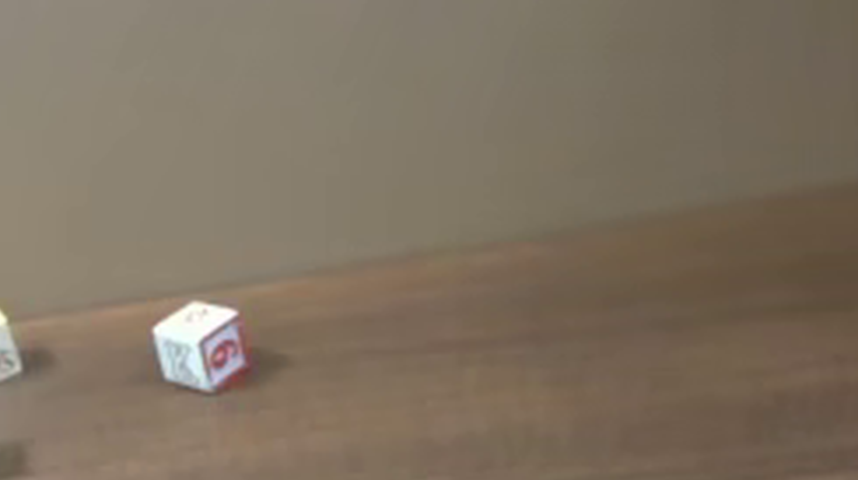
gripper opening for the cube at column 201, row 334: 4.0 centimeters
the cube at column 201, row 334 depth: 52.1 centimeters
